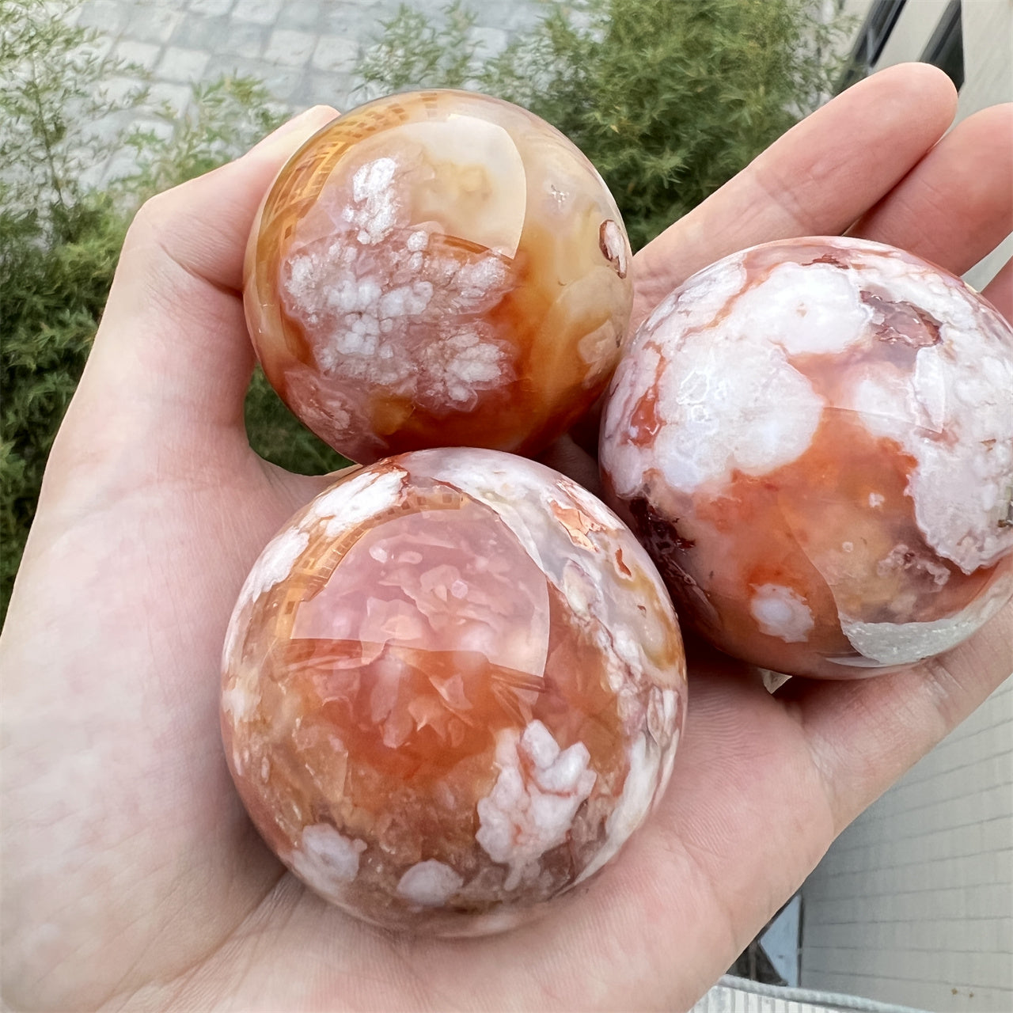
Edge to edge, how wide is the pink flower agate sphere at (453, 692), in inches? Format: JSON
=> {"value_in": 2.3}
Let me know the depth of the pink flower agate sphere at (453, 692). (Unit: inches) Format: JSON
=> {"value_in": 7.1}
